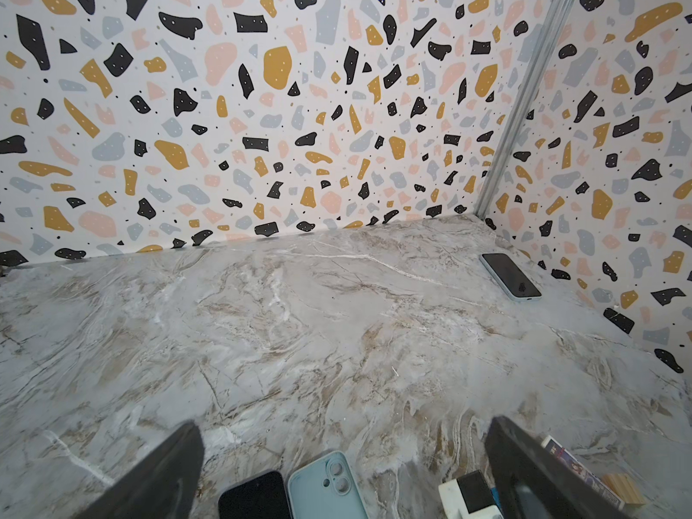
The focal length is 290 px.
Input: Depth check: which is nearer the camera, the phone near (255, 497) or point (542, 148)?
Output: The phone near (255, 497).
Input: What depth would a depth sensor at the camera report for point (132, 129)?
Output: About 53.4 centimetres.
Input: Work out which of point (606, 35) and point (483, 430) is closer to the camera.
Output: Point (483, 430).
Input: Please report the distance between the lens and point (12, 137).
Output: About 48.0 centimetres.
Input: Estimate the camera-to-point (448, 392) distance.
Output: About 44.0 centimetres.
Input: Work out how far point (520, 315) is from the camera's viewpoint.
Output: About 58.6 centimetres.
